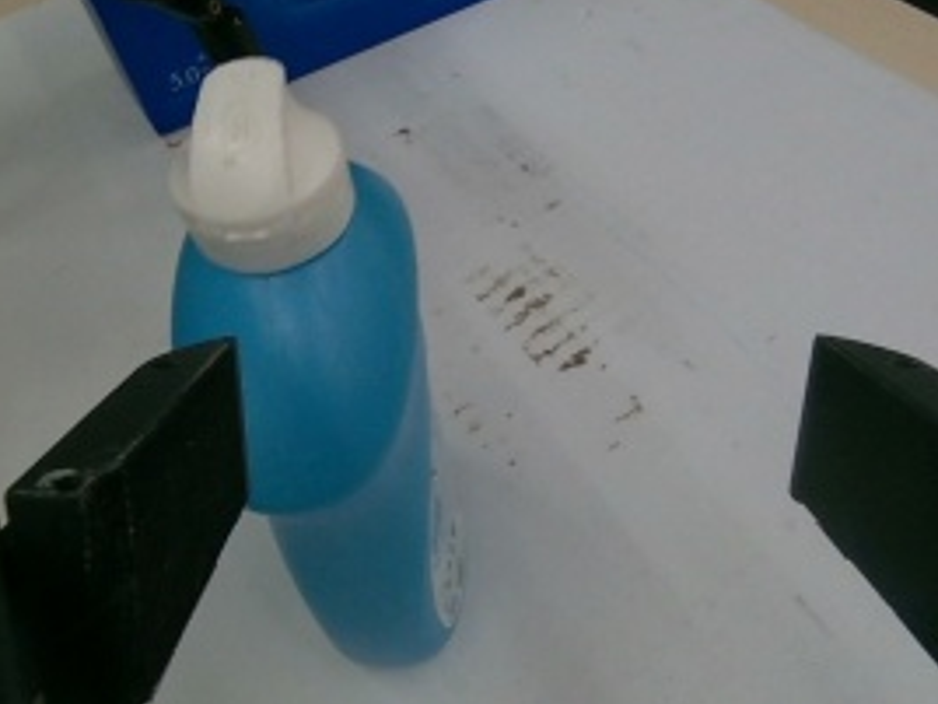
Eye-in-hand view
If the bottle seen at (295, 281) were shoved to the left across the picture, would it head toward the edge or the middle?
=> the edge
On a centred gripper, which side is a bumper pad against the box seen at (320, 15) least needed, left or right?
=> right
